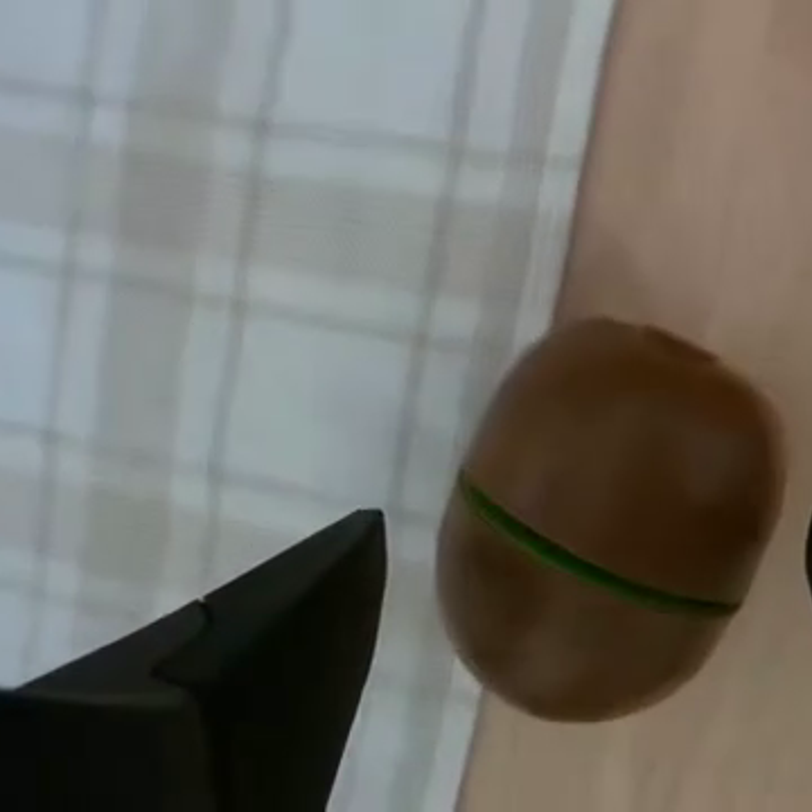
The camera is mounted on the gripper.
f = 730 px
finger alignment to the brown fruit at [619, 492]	4 mm to the right, then 13 mm up
